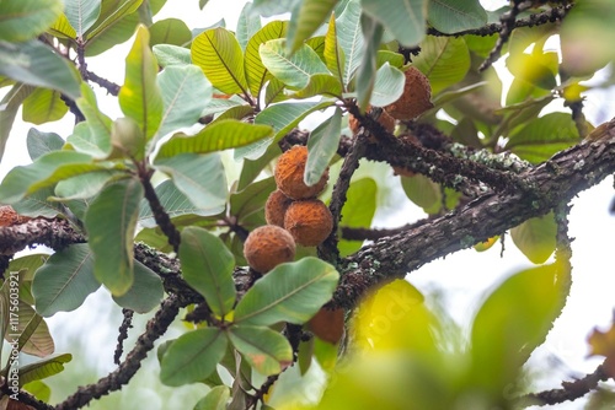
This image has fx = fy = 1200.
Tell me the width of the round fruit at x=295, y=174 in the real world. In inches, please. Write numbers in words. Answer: two inches
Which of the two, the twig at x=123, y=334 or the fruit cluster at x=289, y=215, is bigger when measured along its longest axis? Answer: the fruit cluster
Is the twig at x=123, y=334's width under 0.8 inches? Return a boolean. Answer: true
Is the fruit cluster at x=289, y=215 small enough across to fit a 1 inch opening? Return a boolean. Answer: false
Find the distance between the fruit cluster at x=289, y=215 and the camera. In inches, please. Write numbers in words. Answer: forty-two inches
